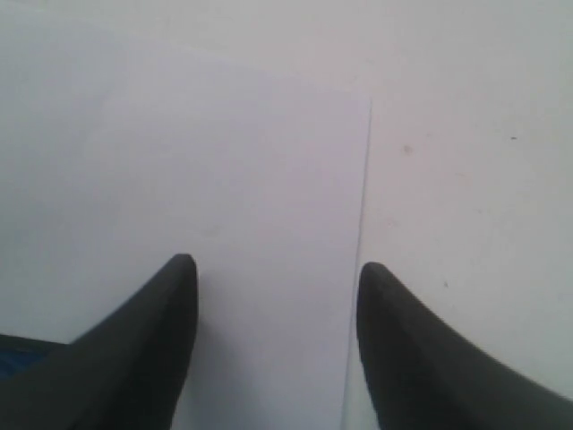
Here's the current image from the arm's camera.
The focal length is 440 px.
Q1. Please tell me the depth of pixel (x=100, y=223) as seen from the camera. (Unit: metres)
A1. 0.134 metres

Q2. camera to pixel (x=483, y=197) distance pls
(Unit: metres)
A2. 0.159 metres

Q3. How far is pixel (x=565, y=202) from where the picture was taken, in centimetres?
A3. 16.5 centimetres

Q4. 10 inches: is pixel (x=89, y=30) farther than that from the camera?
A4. No

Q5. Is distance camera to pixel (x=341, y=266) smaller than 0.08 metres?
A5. No

